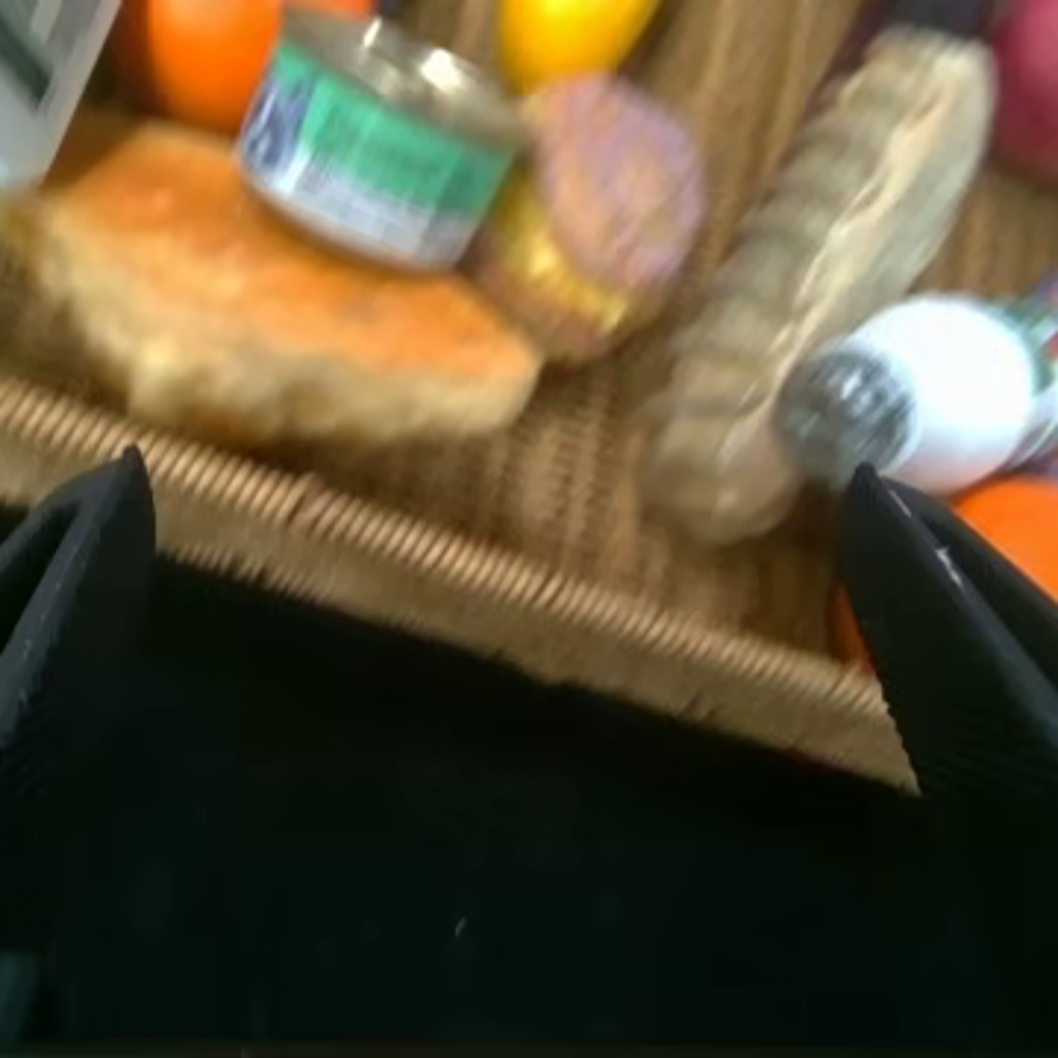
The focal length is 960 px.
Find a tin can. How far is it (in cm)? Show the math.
Pixel: (380, 136)
Edges: (261, 85), (492, 196)
Apparent size = √((492 − 261)² + (196 − 85)²) = 256 px
True size ≈ 5.7 cm
Distance = focal length × true size / apparent size = 960 × 5.7 / 256 = 21.4 cm
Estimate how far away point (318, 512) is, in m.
0.198
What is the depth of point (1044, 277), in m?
0.361
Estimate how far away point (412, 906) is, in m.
0.250
